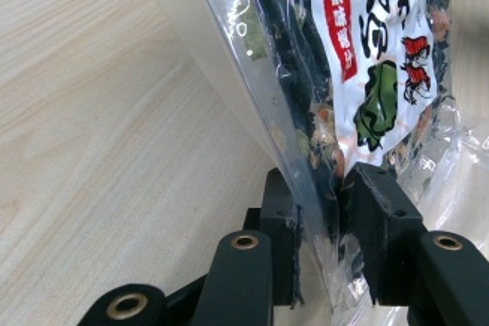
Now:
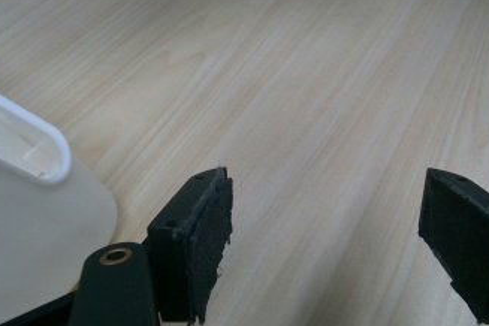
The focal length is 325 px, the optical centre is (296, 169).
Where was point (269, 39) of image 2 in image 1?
[129, 172]
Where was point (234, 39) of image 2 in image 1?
[74, 173]
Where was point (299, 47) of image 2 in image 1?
[171, 184]
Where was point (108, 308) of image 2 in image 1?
on the gripper
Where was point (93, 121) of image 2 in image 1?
out of view
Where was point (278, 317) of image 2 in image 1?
out of view
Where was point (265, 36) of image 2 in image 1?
[123, 168]
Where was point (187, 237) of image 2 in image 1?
on the gripper
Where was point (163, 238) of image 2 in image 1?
on the gripper
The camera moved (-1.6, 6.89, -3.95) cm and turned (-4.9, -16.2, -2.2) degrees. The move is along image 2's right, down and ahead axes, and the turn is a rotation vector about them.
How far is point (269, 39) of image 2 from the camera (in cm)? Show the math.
In image 1: (129, 172)
Lens distortion: small
Corrected for the turn = (129, 172) rotated by (4.9, 16.2, 2.2) degrees = (233, 141)
Parallax in y = 141 - 39 = 102 px
Pixels from centre = 141 - 169 = -28 px
Depth = (focal length * move down - pixels from centre * move ahead) / parallax = (325 * 6.89 - (-28) * (-3.95)) / 102 = (2239.25 - 110.6) / 102 = 2128.65 / 102 = 20.9 cm
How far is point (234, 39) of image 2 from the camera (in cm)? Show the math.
In image 1: (74, 173)
Lens distortion: small
Corrected for the turn = (74, 173) rotated by (4.9, 16.2, 2.2) degrees = (190, 140)
Parallax in y = 140 - 39 = 101 px
Pixels from centre = 140 - 169 = -29 px
Depth = (focal length * move down - pixels from centre * move ahead) / parallax = (325 * 6.89 - (-29) * (-3.95)) / 101 = (2239.25 - 114.55) / 101 = 2124.7 / 101 = 21.0 cm
